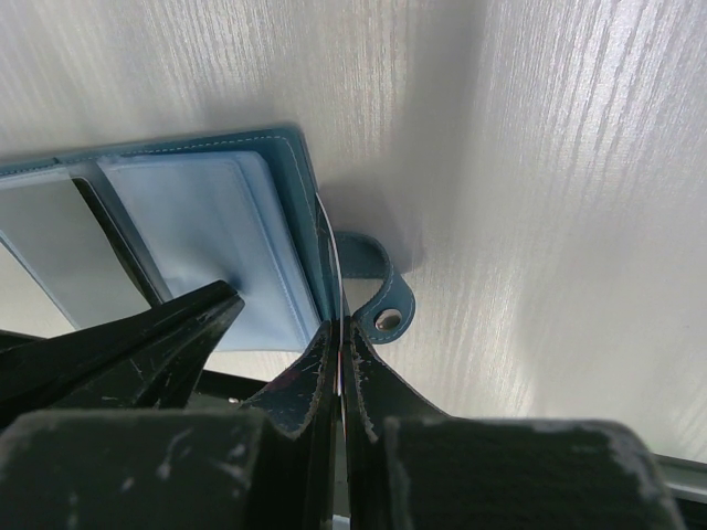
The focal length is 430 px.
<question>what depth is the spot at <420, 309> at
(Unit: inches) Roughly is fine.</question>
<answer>7in</answer>
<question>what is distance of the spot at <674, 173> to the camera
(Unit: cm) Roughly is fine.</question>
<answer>12cm</answer>
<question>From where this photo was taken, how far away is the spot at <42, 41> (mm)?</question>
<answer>142mm</answer>
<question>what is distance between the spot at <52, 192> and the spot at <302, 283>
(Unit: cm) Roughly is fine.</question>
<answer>11cm</answer>
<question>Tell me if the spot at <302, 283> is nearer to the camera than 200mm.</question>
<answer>Yep</answer>
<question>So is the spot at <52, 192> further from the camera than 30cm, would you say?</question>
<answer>Nope</answer>
